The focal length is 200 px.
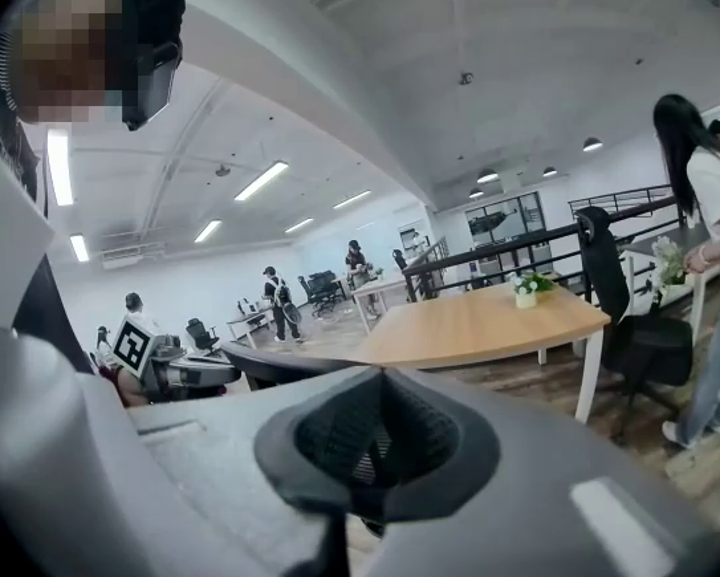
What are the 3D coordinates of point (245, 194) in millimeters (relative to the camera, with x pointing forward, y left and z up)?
(2855, 1888, 1478)

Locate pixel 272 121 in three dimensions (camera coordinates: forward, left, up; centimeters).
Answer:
(228.4, 136.9, 240.7)

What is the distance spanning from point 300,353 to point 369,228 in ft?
11.853

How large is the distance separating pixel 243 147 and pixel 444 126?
12.564ft

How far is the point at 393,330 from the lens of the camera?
3.907 feet

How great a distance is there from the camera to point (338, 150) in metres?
3.591

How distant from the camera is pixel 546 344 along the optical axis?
56.9 centimetres

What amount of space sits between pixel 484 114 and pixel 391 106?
2.045 metres

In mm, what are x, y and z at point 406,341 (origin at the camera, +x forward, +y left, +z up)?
(1015, -238, -280)

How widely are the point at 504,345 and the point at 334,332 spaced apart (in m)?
3.471

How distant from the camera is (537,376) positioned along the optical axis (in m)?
1.132

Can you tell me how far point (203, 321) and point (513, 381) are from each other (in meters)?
6.140

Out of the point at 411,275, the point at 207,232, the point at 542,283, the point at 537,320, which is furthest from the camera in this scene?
the point at 207,232

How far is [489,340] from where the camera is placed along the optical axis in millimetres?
736

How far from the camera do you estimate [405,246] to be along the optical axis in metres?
5.267

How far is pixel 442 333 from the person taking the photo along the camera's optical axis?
957mm

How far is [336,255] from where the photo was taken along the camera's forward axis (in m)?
5.489

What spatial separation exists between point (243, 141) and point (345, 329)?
3.717m

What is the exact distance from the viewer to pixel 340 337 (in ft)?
11.763

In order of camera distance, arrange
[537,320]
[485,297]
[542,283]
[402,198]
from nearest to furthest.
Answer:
[537,320]
[542,283]
[485,297]
[402,198]

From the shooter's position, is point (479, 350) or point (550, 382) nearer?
point (479, 350)

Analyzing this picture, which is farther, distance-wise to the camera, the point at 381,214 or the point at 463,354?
the point at 381,214
